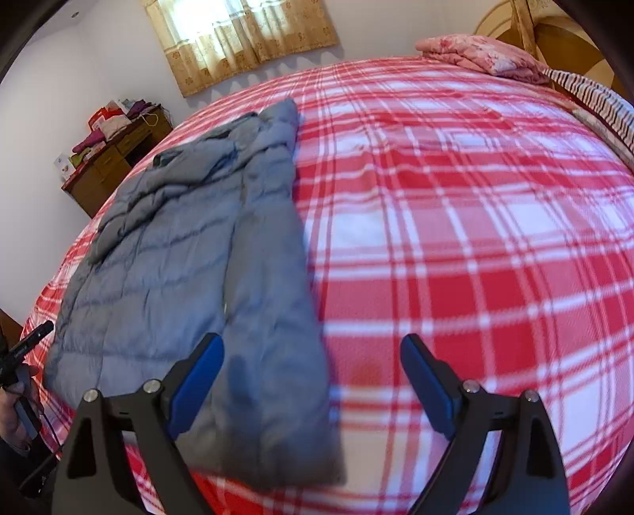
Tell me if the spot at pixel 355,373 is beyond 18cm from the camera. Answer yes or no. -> No
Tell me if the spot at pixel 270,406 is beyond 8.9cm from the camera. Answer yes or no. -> Yes
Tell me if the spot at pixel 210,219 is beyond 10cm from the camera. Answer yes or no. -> Yes
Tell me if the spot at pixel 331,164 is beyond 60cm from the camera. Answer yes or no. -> No
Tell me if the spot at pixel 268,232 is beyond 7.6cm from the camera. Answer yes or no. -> Yes
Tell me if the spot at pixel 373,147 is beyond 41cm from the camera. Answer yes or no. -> No
